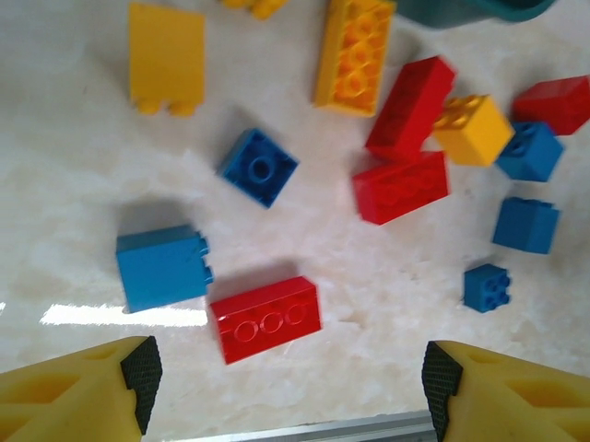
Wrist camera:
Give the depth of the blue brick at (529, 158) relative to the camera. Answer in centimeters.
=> The camera is 26.8 centimeters from the blue brick at (529, 158).
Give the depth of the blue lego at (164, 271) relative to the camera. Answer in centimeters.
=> It's roughly 17.4 centimeters from the lens.
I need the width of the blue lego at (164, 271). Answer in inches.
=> It measures about 1.5 inches.
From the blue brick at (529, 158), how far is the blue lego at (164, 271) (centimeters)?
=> About 26.7 centimeters apart.
